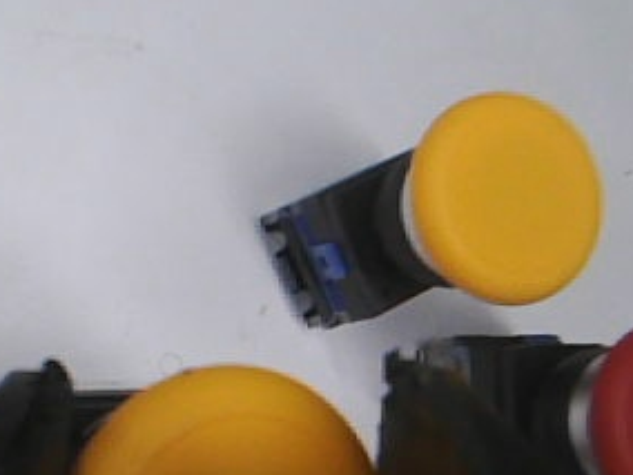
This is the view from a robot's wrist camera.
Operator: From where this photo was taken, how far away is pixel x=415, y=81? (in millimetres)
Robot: 283
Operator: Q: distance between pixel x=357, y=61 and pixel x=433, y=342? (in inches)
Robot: 2.9
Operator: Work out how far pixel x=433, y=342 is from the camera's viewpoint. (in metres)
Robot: 0.269
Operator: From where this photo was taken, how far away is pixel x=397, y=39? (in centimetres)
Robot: 28.2
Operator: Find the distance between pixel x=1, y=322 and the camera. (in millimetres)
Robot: 234
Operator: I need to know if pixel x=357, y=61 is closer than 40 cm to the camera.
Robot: yes
